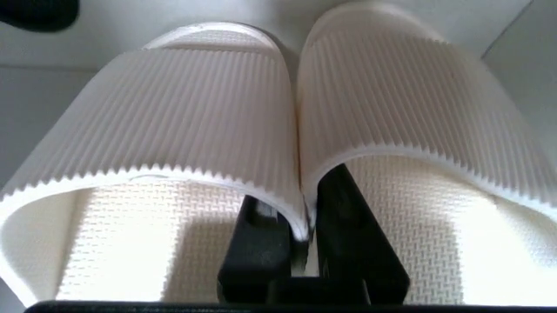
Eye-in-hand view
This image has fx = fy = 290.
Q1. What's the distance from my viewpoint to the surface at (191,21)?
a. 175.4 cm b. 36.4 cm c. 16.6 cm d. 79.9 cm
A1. c

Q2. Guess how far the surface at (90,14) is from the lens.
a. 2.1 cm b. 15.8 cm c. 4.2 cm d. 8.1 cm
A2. b

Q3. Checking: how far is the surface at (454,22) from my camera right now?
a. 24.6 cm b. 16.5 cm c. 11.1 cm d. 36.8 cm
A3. b

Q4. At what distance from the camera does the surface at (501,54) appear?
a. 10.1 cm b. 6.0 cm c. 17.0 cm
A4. c

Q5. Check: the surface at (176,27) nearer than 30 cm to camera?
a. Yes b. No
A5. a

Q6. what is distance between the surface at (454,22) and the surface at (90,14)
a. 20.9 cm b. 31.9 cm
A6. a

